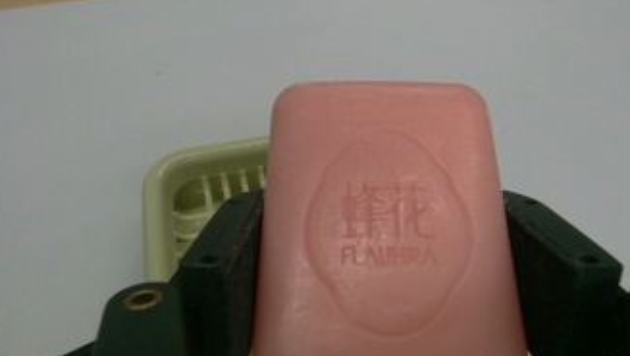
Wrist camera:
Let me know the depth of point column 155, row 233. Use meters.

0.169 meters

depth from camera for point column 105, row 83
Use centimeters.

25.7 centimeters

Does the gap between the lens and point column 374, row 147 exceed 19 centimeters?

nope

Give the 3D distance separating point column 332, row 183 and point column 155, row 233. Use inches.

4.5 inches

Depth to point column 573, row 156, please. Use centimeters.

23.8 centimeters

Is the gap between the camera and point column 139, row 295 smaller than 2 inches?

nope

